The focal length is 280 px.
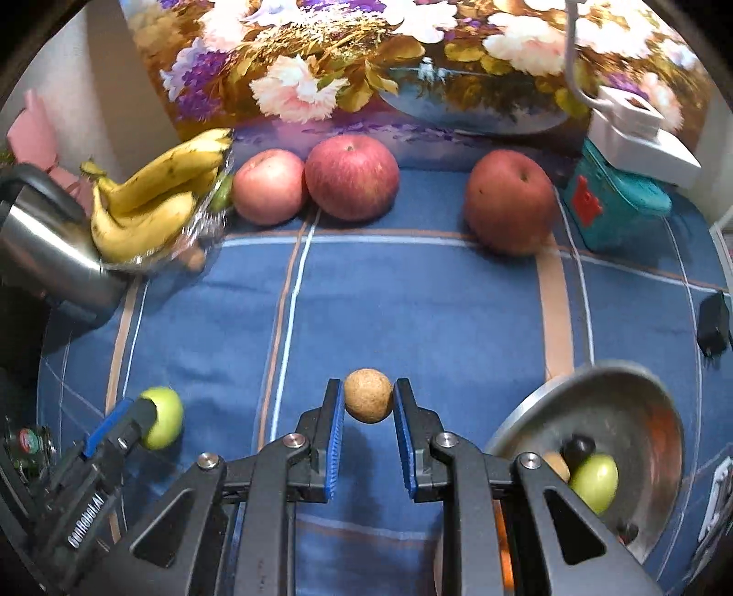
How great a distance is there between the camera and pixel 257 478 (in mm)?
57

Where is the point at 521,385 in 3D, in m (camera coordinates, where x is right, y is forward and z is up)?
(0.106, 0.166, -0.048)

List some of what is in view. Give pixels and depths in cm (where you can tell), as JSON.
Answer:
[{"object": "bowl", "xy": [609, 404]}, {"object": "small brown fruit", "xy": [368, 395], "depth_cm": 12.1}]

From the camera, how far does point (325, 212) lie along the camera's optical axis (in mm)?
238

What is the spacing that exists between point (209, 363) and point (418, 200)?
0.23 metres

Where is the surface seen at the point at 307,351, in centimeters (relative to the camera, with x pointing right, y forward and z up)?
(-4.2, 20.0, -2.7)

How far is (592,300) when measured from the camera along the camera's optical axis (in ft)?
0.57

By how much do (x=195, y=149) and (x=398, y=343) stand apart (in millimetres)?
219

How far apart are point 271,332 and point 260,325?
12mm

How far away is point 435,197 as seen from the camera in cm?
22.8

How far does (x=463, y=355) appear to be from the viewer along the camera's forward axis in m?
0.18

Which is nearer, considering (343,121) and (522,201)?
(522,201)

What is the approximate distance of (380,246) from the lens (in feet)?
0.71

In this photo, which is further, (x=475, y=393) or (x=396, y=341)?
(x=396, y=341)

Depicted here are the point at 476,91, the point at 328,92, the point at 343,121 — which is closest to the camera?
the point at 476,91

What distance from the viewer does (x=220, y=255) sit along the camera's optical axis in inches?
9.59

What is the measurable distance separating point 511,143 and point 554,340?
17.5 cm

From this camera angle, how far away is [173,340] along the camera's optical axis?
8.78 inches
